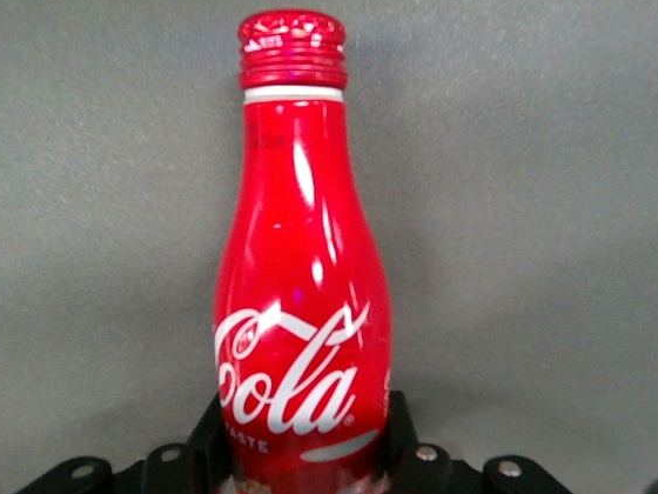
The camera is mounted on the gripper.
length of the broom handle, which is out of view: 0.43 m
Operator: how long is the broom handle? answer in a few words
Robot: 0.43 m
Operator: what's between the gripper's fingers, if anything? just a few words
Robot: a coca-cola bottle
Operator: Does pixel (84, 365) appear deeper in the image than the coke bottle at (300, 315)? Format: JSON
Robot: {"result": true}
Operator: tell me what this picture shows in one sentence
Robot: a red coca-cola bottle with a red cap sits between black gripper fingers against a plain grey surface.
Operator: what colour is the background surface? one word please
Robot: grey
